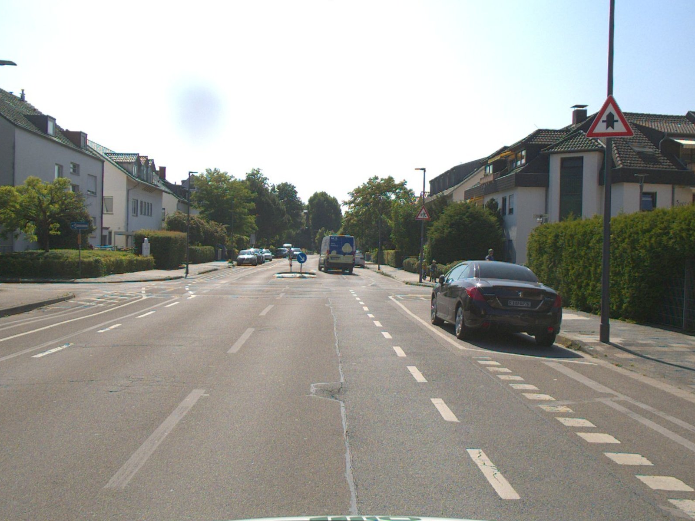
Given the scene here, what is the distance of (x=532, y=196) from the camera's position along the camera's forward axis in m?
45.0

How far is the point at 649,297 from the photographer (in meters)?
16.3

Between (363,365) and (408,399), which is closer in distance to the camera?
(408,399)

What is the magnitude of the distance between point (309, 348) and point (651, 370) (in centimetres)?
500

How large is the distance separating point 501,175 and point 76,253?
28970mm

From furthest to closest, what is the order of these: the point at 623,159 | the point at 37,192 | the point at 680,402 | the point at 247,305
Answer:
the point at 623,159, the point at 37,192, the point at 247,305, the point at 680,402

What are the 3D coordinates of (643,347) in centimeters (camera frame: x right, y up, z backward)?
(513, -144, -1230)

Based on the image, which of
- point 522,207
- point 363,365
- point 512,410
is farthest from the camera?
point 522,207

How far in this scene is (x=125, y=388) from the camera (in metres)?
7.50

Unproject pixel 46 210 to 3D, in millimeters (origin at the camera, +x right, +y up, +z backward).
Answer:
(-14921, 2359, -34353)

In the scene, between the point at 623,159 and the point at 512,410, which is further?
the point at 623,159

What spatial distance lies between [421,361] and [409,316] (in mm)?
7052

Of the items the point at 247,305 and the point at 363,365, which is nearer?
the point at 363,365

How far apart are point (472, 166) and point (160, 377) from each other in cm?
6313

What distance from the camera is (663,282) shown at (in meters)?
17.0

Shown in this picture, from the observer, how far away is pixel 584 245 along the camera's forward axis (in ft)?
64.0

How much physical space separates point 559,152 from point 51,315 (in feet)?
114

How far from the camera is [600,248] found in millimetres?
18397

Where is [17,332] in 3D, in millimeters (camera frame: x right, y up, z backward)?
(-5884, -1230, -12361)

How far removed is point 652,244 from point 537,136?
32.3 meters

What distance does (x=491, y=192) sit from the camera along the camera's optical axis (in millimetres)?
50564

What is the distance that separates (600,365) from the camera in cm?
988

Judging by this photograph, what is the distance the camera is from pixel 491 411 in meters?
6.72
